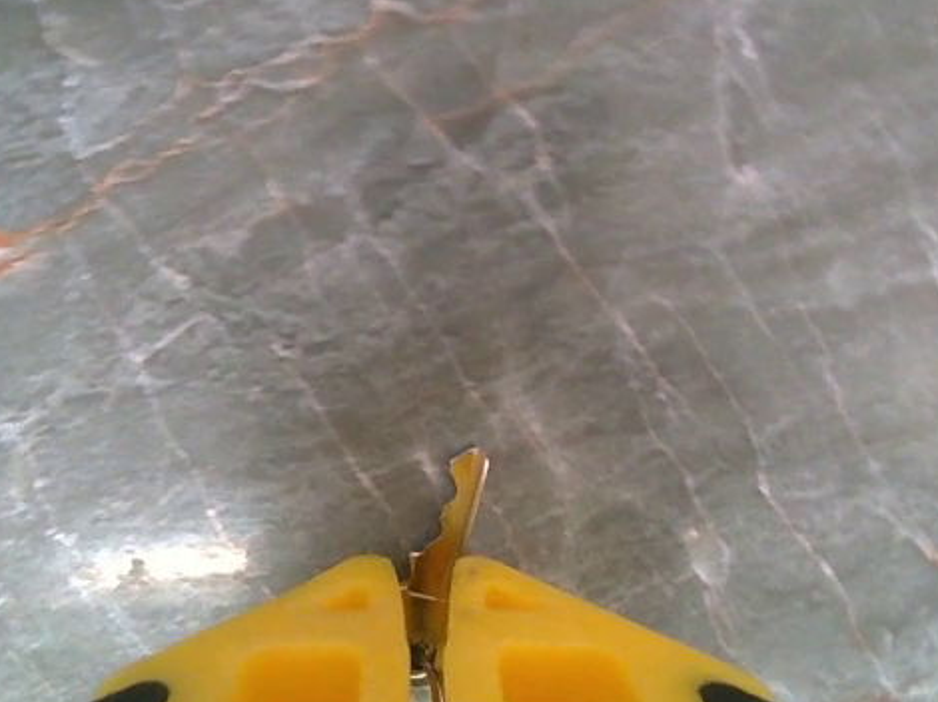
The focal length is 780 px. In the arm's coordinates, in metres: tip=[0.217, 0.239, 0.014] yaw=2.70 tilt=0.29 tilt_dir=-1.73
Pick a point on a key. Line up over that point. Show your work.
Key: pixel (460, 517)
Going straight down, the gripper lands at: (435, 590)
Offset right in the image ≈ 0.003 m
Offset up in the image ≈ 0.010 m
Image right, in the arm's axes = (cos(yaw), sin(yaw)) = (cos(2.70), sin(2.70)) = (-0.904, 0.427)
Image up, in the arm's axes = (-sin(yaw), cos(yaw)) = (-0.427, -0.904)
Move = offset right · image right + offset up · image up = 0.003 · (-0.904, 0.427) + 0.010 · (-0.427, -0.904) = (-0.007, -0.008) m
New position = tip + move = (0.217, 0.239) + (-0.007, -0.008) = (0.210, 0.231) m
Distance to move = √((-0.007)² + (-0.008)²) = 0.011 m
Lined up before the move (within 0.02 m)? 0.011 < 0.02, so yes
